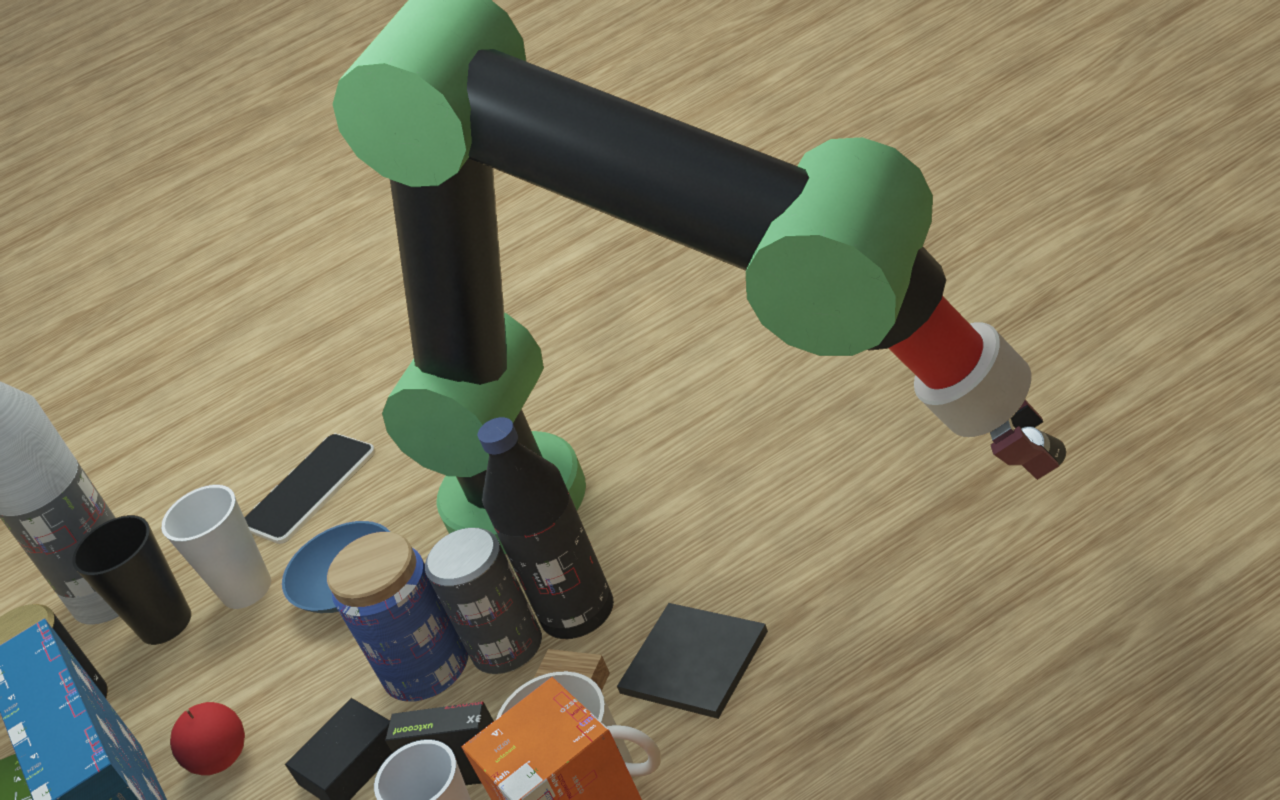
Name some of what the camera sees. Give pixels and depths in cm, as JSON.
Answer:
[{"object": "cup", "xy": [220, 546], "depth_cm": 150.0}, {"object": "can", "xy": [483, 600], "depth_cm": 133.1}]

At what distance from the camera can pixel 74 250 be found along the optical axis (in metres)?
2.25

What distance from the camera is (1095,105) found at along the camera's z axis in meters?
1.80

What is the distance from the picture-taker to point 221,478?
5.684 ft

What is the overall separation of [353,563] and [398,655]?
8.7 centimetres

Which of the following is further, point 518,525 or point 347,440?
point 347,440

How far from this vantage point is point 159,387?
191.1 cm

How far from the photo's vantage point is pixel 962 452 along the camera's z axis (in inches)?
56.60

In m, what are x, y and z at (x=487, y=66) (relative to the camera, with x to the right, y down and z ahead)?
(-0.113, -0.248, 1.188)

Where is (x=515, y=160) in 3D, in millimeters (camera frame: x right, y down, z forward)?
(-92, -178, 1186)

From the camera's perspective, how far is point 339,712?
1.37 m

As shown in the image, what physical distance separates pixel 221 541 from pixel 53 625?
0.16 meters

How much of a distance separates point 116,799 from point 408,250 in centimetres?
48.3

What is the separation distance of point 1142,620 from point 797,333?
1.199ft

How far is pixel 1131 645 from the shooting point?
1224mm

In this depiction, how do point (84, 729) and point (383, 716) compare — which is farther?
point (383, 716)

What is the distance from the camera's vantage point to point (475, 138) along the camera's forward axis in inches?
46.88

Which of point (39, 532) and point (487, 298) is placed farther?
point (39, 532)
